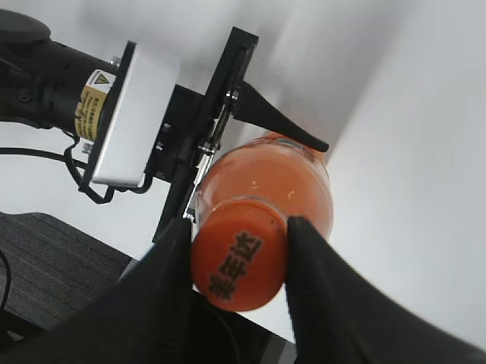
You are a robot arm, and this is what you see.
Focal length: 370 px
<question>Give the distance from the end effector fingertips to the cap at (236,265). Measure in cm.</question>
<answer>1.9 centimetres</answer>
